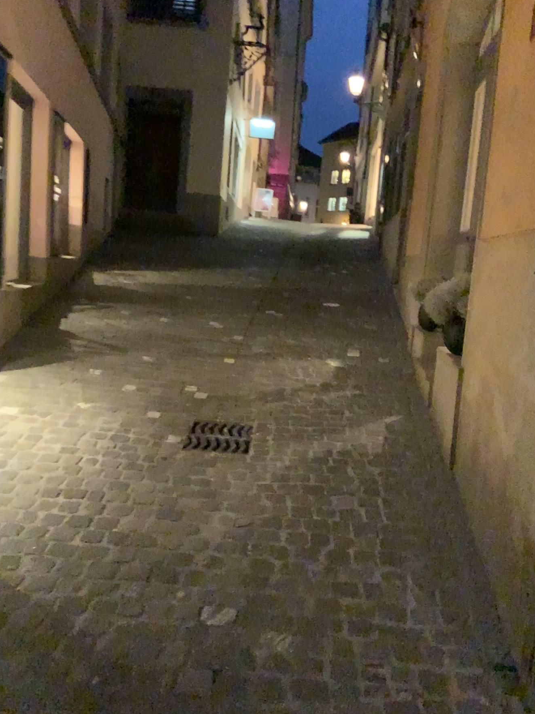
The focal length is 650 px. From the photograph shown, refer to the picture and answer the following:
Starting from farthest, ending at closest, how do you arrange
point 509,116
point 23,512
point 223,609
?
1. point 23,512
2. point 509,116
3. point 223,609

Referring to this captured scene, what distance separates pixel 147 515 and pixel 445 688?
1370mm

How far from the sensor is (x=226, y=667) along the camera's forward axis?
1.93m

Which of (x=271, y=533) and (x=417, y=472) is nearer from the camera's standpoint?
(x=271, y=533)

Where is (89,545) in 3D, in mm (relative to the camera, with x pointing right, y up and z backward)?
(-681, -723, -2512)

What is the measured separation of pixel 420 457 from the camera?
3.48 metres

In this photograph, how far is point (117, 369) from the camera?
4660mm

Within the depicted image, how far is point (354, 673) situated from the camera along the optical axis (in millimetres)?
1959

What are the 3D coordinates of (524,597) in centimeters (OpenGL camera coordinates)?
(78, -73, -199)

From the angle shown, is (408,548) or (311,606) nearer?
(311,606)

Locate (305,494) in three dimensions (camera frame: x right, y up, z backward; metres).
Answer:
(0.18, -0.64, -3.06)

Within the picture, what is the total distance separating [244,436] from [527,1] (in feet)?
8.16

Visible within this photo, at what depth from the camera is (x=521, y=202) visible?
99.8 inches

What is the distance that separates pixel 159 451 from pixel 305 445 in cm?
80

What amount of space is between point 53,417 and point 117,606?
5.76ft

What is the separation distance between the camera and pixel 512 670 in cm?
197

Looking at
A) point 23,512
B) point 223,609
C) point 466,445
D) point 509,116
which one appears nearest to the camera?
point 223,609

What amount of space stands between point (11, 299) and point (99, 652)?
11.7 feet

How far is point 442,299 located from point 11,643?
2915 millimetres

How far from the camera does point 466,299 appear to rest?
3.30 meters

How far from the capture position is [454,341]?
11.5ft

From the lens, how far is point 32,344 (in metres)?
4.95

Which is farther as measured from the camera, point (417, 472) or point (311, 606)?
point (417, 472)
